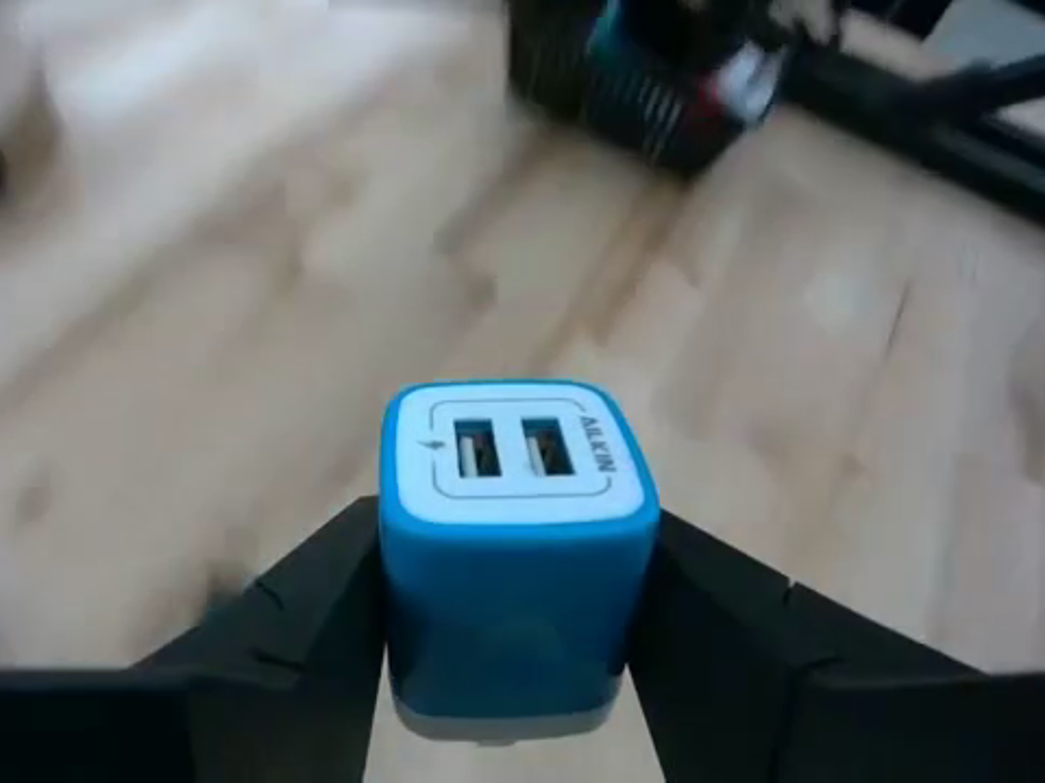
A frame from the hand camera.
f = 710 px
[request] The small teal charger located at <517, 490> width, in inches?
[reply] 1.2
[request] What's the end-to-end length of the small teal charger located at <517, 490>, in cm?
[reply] 4.7
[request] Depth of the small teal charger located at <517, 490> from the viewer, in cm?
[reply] 7.9
